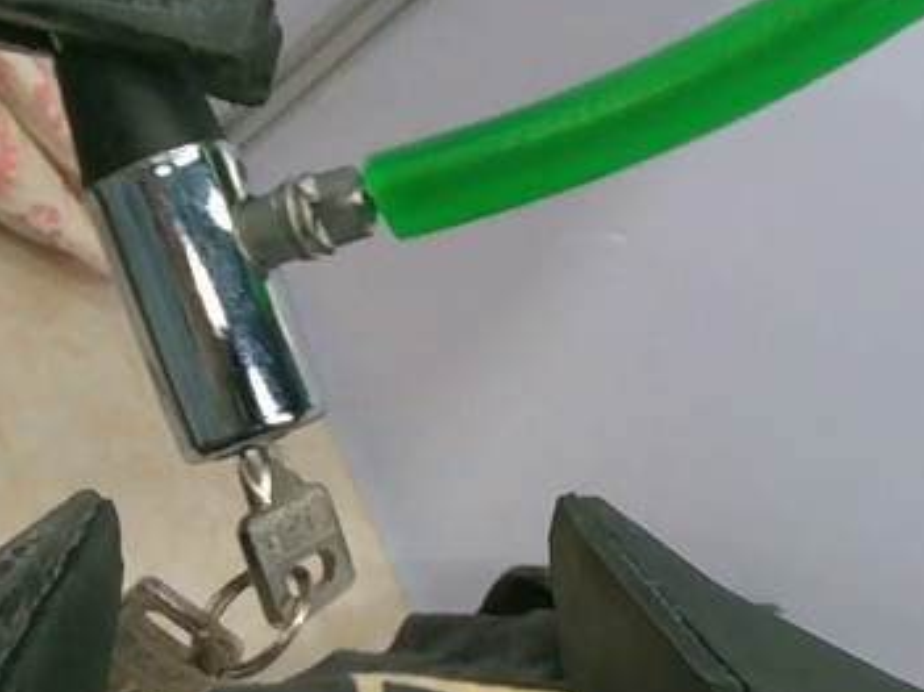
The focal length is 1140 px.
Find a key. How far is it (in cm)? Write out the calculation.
Location: (293, 524)
Endpoints: (261, 449), (315, 611)
Size in pixels = sqrt((315 - 261)^2 + (611 - 449)^2) = 171 px
Real size ≈ 2.2 cm
Distance from the camera = focal length * real size / size in pixels = 1140 * 2.2 / 171 = 14.7 cm
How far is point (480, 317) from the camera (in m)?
0.84
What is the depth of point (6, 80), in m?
0.61
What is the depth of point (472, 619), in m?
0.64
